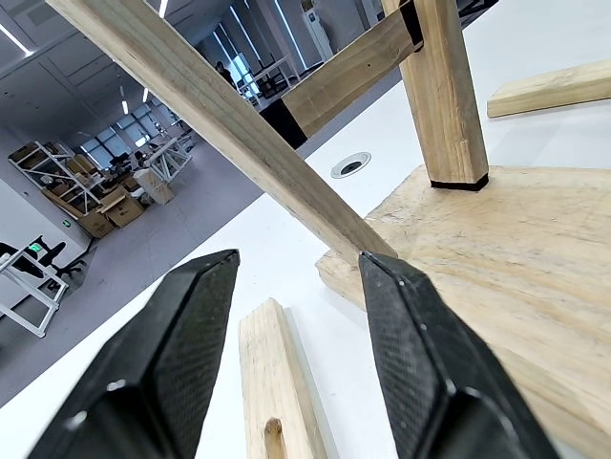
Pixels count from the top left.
1. Any idea how far the spot at pixel [368, 234] is from the leg at [273, 382]?
10.3 centimeters
2. The leg at [273, 382] and the spot at pixel [328, 293]: which is further from the camera?
the spot at pixel [328, 293]
3. How far off is the spot at pixel [266, 425] from the spot at pixel [328, 293]?
10.6 centimeters
4. Can you see whether the spot at pixel [496, 180] or the spot at pixel [201, 279] is farther from the camera?
the spot at pixel [496, 180]
